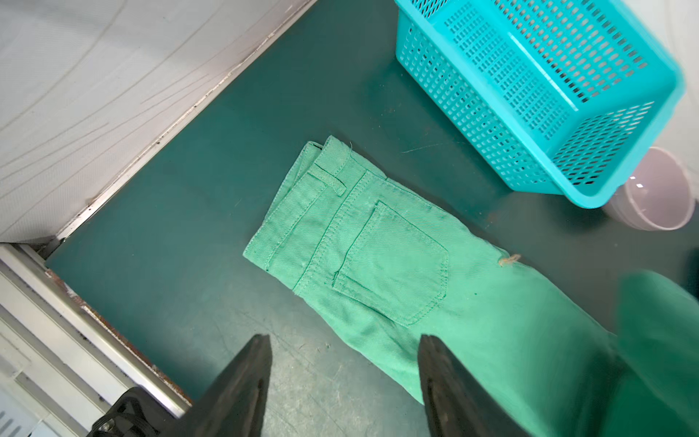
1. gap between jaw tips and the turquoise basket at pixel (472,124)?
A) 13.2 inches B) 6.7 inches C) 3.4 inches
A
